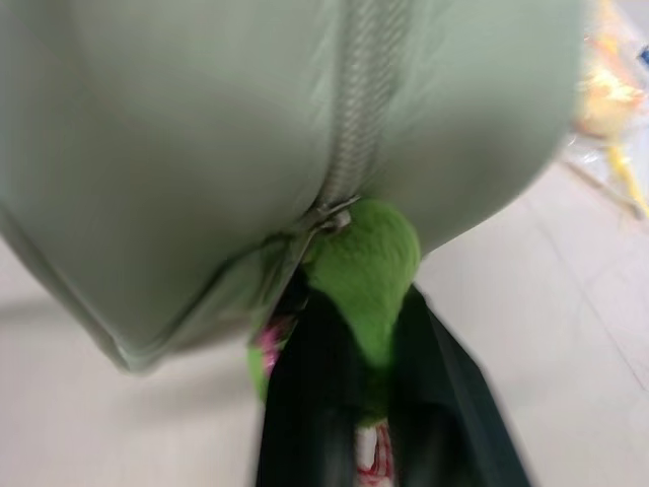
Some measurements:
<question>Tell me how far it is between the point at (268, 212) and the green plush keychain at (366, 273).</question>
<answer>~0.8 inches</answer>
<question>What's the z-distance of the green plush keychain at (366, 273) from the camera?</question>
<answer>~2.7 inches</answer>
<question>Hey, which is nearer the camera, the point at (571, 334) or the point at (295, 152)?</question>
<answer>the point at (295, 152)</answer>
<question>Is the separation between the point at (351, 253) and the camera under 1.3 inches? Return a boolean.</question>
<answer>false</answer>
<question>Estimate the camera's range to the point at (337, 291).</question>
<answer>~2.7 inches</answer>
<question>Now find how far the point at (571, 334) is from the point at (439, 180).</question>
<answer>~7.9 inches</answer>
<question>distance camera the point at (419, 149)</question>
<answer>~2.7 inches</answer>
